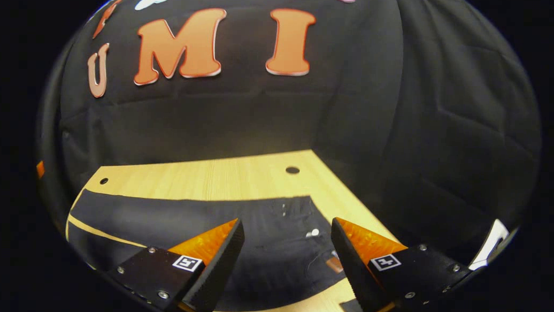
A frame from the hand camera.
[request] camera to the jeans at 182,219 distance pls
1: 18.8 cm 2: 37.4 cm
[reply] 2: 37.4 cm
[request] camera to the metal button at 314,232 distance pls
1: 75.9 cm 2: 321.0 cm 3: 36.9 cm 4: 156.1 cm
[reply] 3: 36.9 cm
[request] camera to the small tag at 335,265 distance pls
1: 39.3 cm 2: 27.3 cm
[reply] 2: 27.3 cm
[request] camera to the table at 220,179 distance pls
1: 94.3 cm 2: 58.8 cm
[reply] 2: 58.8 cm
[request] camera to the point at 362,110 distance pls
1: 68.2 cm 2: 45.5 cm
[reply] 1: 68.2 cm
